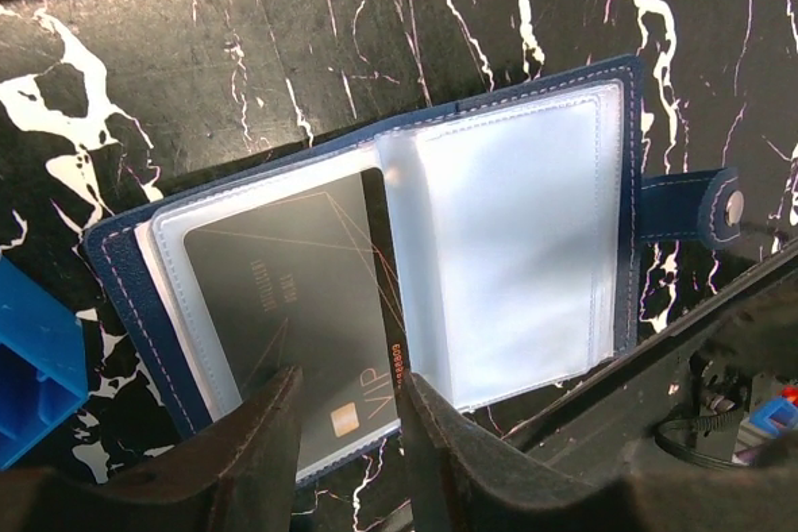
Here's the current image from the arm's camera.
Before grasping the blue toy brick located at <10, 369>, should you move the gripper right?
no
